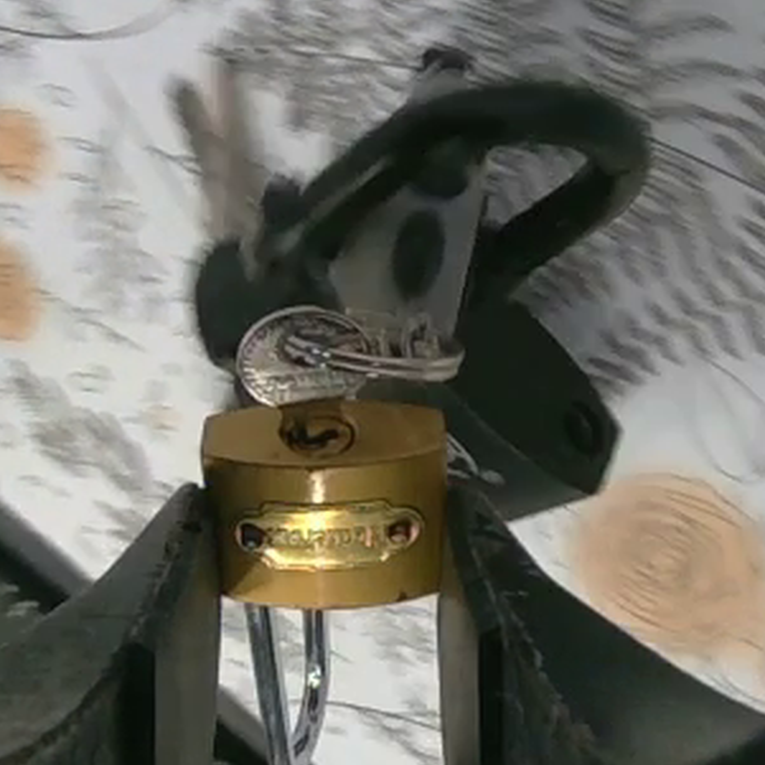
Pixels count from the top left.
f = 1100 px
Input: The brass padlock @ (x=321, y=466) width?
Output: 2.8 centimeters.
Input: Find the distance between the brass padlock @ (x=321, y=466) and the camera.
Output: 12.9 centimeters.
